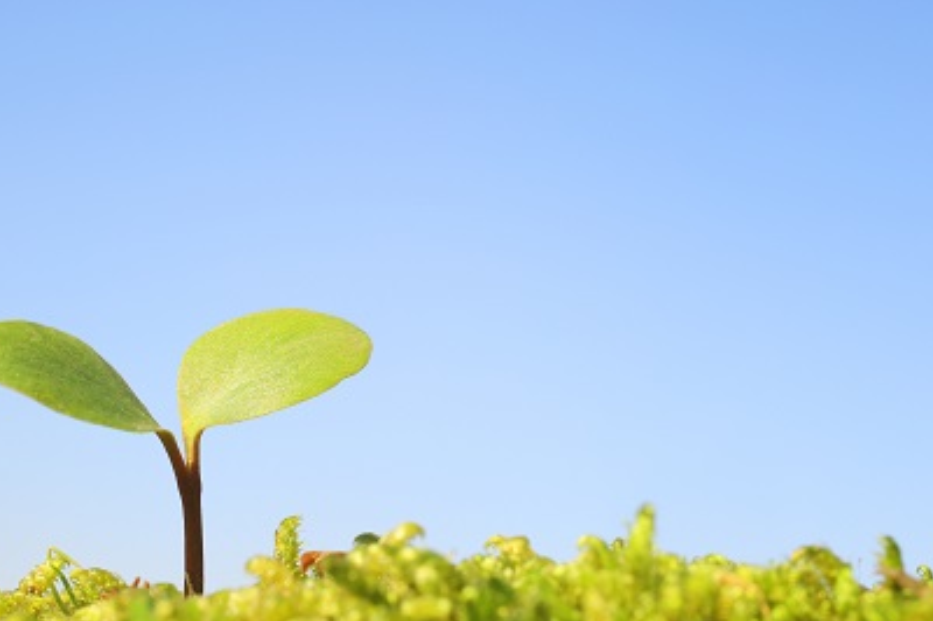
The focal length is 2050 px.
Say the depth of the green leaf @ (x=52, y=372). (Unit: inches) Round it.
The green leaf @ (x=52, y=372) sits 6 in from the camera.

